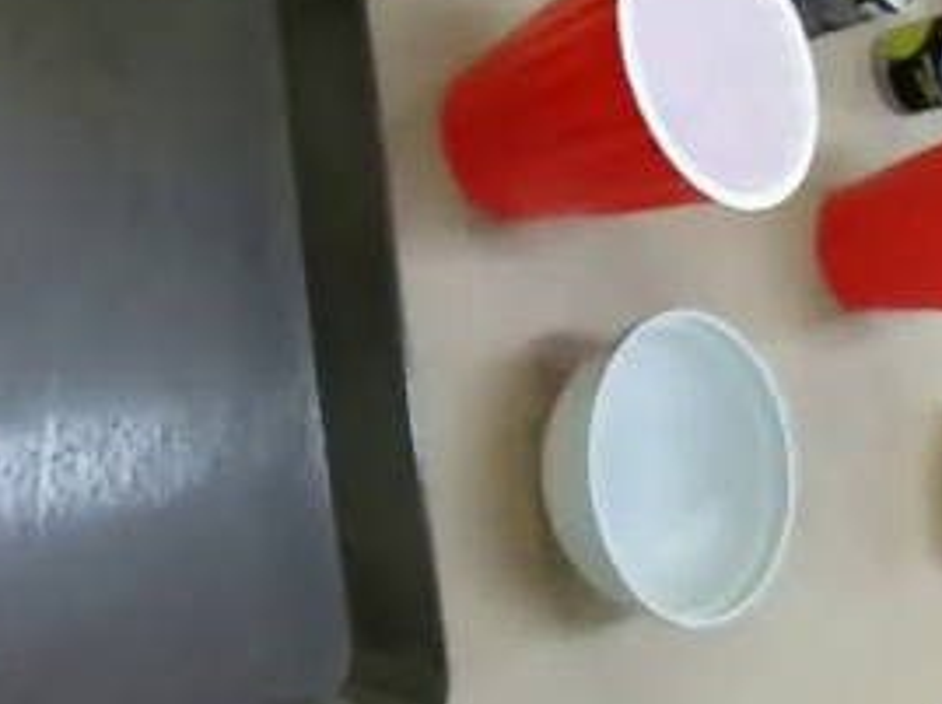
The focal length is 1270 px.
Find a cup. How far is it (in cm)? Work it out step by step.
Position in the image: (674, 29)
Edge pixels: (464, 72), (807, 57)
Size in the image = √((807 − 464)² + (72 − 57)²) = 343 px
Actual size ≈ 11.9 cm
Distance = focal length × actual size ÷ size in the image = 1270 × 11.9 ÷ 343 = 44.1 cm
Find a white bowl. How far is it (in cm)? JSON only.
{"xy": [663, 439], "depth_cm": 48.7}
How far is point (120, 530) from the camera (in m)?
0.340
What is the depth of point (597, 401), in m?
0.416
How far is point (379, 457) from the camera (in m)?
0.388
